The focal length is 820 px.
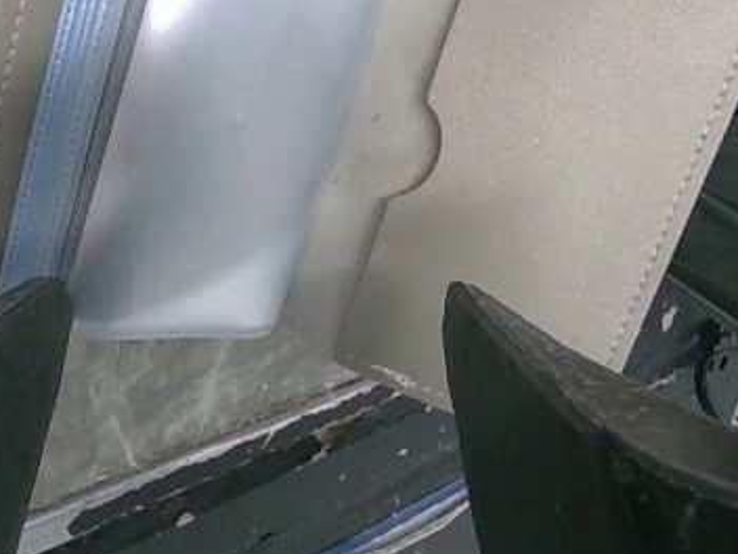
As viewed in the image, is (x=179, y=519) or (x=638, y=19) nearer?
(x=638, y=19)

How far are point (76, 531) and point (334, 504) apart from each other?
8.6cm

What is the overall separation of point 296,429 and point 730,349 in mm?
226

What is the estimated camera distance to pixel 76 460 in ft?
0.62

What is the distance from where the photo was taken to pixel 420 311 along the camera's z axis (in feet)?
0.60

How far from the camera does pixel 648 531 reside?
0.08 metres

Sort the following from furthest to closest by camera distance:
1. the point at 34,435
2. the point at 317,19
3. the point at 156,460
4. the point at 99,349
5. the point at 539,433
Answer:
1. the point at 156,460
2. the point at 99,349
3. the point at 317,19
4. the point at 34,435
5. the point at 539,433

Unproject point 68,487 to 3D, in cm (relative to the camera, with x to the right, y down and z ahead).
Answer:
(-7.1, 5.0, 19.2)

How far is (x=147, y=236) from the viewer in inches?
6.05

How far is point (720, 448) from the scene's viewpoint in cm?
8.7

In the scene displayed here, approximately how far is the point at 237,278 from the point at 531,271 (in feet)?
0.20

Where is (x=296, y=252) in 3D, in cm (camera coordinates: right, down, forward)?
(-1.6, -0.5, 18.0)

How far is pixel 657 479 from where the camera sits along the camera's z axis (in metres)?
0.08

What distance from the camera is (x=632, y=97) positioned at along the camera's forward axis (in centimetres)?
16.5

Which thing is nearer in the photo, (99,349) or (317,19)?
(317,19)

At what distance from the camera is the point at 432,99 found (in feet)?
0.57

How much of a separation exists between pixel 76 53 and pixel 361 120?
6.3cm

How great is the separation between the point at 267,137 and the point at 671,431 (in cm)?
9.4

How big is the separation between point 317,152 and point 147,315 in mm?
48

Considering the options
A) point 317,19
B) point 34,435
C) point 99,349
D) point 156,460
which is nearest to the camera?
point 34,435

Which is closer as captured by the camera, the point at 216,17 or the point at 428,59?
the point at 216,17

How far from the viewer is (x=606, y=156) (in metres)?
0.17

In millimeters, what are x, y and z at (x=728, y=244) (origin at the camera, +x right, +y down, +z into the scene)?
(83, -8, 200)
